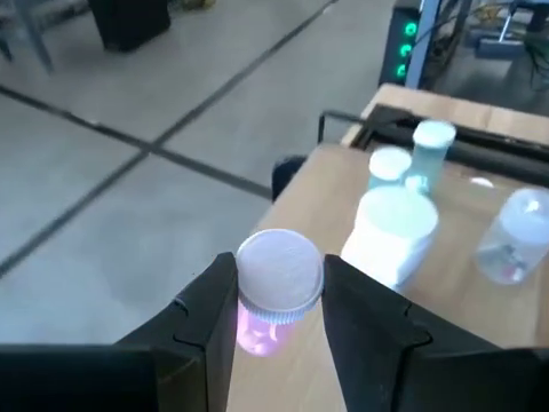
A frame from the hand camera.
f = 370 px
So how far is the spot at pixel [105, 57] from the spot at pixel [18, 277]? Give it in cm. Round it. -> roughly 200 centimetres
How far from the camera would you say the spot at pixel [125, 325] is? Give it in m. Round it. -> It's 1.28 metres away.
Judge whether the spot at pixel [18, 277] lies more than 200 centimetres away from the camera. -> No.
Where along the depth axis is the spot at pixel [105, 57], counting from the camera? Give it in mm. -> Around 2798 millimetres.
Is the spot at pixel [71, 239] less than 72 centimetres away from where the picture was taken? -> No.
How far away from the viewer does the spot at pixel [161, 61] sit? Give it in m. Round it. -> About 2.71 metres.
